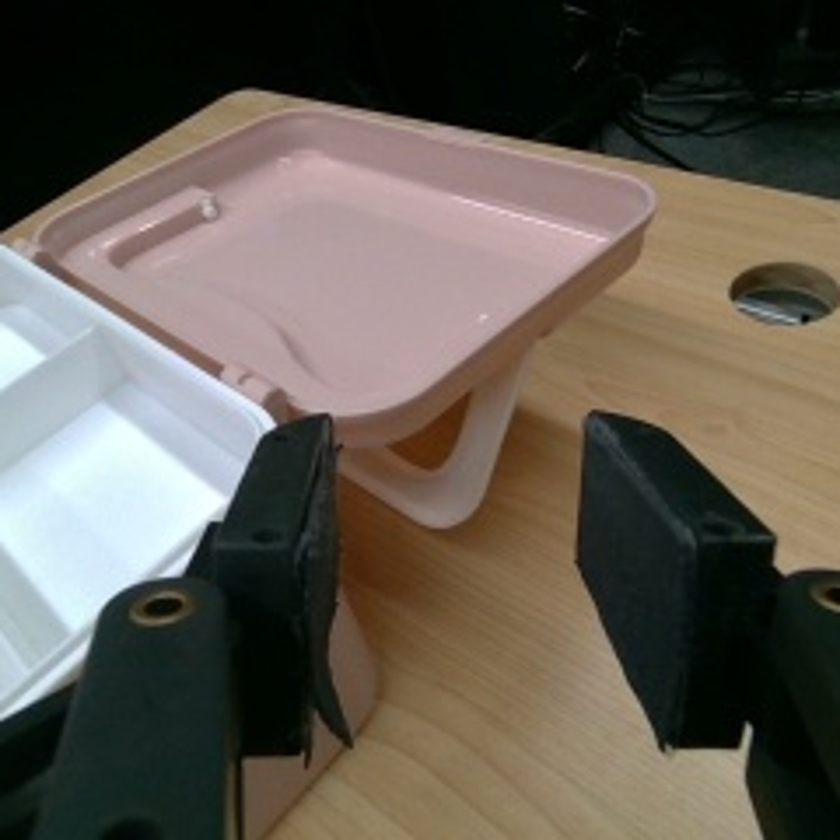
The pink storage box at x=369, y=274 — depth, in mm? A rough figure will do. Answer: 303mm.
